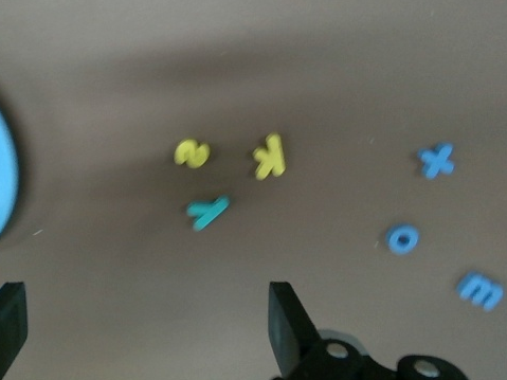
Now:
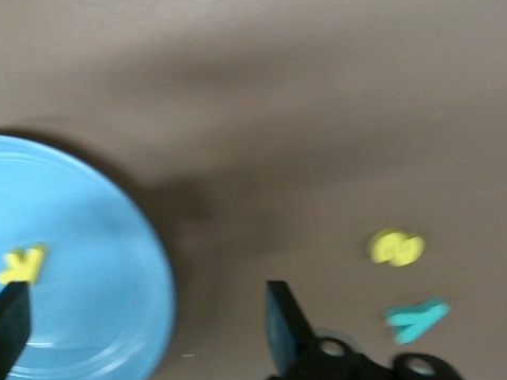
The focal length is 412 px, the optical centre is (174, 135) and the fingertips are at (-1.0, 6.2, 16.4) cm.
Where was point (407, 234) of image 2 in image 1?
[199, 144]
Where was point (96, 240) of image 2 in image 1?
out of view
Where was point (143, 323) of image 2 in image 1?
out of view
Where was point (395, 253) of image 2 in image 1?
[189, 157]
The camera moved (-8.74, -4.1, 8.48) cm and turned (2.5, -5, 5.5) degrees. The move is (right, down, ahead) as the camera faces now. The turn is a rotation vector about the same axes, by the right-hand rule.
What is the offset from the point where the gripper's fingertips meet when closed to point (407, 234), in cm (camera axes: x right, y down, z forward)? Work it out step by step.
In image 1: (199, 144)
Lens distortion: small
Corrected for the turn = (199, 144) rotated by (-2.5, 5, -5.5) degrees = (237, 158)
Disparity in x = 237 − 407 = -170 px
Pixels from centre = 237 − 174 = 63 px
Depth = (focal length × move right − pixels from centre × move ahead) ÷ disparity = (412 × (-8.74) − 63 × 8.48) ÷ (-170) = (-3600.88 − 534.24) ÷ (-170) = -4135.12 ÷ (-170) = 24.3 cm
Right of the camera ≈ 13.9 cm
Down from the camera ≈ 5.9 cm
From the fingertips = (right, down, depth) − fingertips = (13.9, 5.9, 24.3) − (-1.0, 6.2, 16.4) = (14.9, -0.3, 7.9) cm
Would closing now pinch that exact spot? no
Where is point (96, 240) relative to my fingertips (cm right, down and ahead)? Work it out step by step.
In image 1: out of view, so can't triangulate
Depth by eye ≈ 24.4 cm
Right of the camera = (x − centre x) × depth ÷ focal length = (96 − 174) × 24.4 ÷ 412 = -4.6 cm
Down from the camera = (y − centre y) × depth ÷ focal length = (240 − 135) × 24.4 ÷ 412 = 6.2 cm
From the fingertips = (right, down, depth) − fingertips = (-4.6, 6.2, 24.4) − (-1.0, 6.2, 16.4) = (-3.6, 0.0, 8.0) cm
Would closing now pinch that exact spot? no
